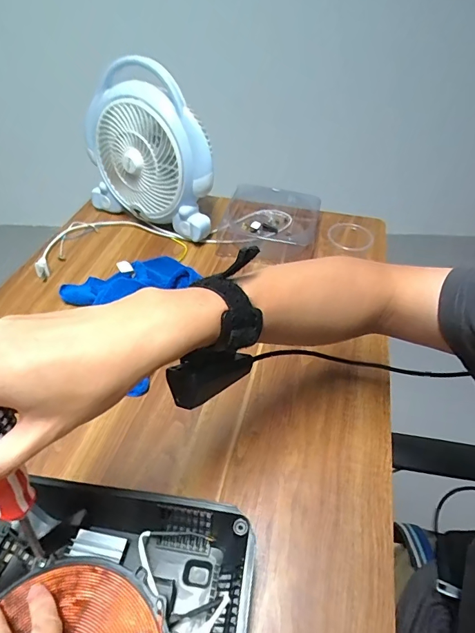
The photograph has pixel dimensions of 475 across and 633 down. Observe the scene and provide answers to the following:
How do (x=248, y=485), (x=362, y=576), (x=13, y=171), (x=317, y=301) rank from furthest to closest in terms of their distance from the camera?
(x=13, y=171) > (x=248, y=485) > (x=362, y=576) > (x=317, y=301)

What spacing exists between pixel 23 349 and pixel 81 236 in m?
0.58

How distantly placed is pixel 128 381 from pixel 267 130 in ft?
1.80

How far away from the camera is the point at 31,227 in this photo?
2214 millimetres

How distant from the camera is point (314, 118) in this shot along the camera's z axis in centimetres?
55.0

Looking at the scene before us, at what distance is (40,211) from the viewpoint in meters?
2.04

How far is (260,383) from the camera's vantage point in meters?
0.51

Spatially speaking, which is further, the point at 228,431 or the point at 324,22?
the point at 228,431

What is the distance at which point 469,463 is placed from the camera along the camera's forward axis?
1.754 feet

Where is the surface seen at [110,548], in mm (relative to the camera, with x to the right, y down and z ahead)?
(-111, 203, 345)

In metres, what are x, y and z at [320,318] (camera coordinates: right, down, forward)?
(0.068, 0.001, 0.326)

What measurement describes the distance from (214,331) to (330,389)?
0.924ft

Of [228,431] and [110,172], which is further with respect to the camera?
[110,172]

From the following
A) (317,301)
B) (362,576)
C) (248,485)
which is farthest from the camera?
(248,485)

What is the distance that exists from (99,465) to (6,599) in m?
0.14

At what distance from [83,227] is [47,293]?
178 mm

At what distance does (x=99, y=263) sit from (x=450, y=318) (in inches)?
22.18

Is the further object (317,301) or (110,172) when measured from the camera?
(110,172)

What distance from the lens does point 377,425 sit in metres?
0.47

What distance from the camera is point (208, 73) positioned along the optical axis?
77.5cm

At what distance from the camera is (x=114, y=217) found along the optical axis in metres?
0.81

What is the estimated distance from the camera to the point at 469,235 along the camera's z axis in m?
2.02

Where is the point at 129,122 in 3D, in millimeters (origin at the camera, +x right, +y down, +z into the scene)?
(-179, -321, 653)
